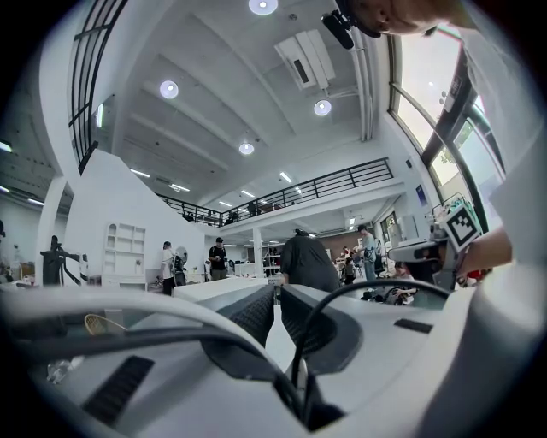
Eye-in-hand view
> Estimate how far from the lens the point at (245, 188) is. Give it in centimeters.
752.2 centimeters
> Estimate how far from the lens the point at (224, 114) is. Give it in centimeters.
368.8 centimeters
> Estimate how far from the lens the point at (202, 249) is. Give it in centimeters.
392.6 centimeters
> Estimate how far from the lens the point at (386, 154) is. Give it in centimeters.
348.3 centimeters
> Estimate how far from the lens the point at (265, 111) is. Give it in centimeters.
383.5 centimeters
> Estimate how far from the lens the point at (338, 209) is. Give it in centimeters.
374.5 centimeters
